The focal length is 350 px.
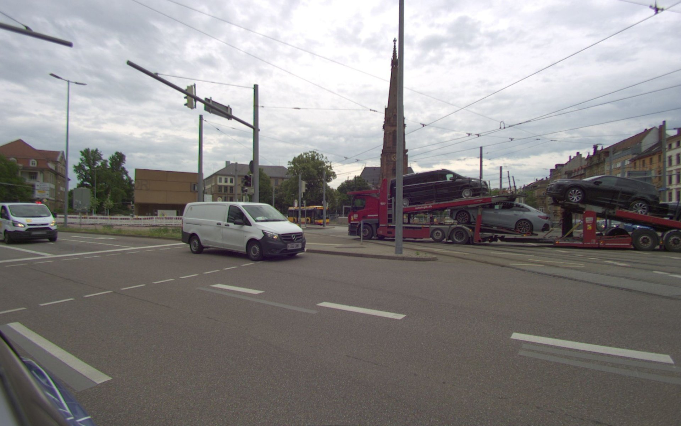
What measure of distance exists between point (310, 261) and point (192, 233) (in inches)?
192

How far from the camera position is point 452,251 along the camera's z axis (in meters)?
14.5

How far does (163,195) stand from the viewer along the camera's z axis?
169 ft

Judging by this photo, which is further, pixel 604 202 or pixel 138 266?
pixel 604 202

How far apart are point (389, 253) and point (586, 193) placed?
1108cm

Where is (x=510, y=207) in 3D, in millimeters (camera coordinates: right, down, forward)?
(8487, -214, 17131)

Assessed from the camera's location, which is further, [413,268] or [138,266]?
[138,266]

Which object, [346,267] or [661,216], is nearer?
[346,267]

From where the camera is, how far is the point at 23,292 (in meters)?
6.86

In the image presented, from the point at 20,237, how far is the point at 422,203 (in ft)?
66.8

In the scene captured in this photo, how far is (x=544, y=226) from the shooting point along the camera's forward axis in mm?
16480

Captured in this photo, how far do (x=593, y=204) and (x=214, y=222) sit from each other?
16.7m

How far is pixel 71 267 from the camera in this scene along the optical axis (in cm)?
984

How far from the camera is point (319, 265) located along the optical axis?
33.6ft

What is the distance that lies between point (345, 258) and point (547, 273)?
5784 millimetres

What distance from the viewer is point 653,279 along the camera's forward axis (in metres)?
7.86

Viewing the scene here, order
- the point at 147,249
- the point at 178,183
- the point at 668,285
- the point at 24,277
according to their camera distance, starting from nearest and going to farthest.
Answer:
the point at 668,285 → the point at 24,277 → the point at 147,249 → the point at 178,183

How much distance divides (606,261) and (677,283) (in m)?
3.92

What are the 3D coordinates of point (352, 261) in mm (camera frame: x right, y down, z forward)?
(539, 1516, 11021)

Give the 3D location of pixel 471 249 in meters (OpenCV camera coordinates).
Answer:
(6.04, 1.61, 15.68)

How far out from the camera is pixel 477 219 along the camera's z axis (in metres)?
18.0

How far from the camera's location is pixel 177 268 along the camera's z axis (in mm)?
9728

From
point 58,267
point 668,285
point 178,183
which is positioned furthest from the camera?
point 178,183
